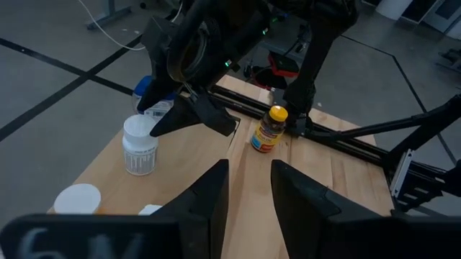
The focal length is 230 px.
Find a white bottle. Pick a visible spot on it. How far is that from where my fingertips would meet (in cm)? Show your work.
Where the fingertips would meet: pixel (253, 172), depth ≈ 11.0 cm
White bottle: pixel (140, 144), depth ≈ 32.7 cm
Ahead = object depth − fingertip depth = 32.7 − 11.0 = 21.7 cm
Right of the fingertips ≈ -13.9 cm
Down from the fingertips ≈ -0.1 cm
Straight-line distance = √(ahead² + right² + down²) = √(21.7² + (-13.9)² + (-0.1)²) = 25.8 cm
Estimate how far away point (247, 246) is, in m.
0.489
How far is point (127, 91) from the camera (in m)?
1.889
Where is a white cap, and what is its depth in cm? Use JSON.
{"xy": [77, 201], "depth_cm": 25.8}
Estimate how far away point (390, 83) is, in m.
3.526
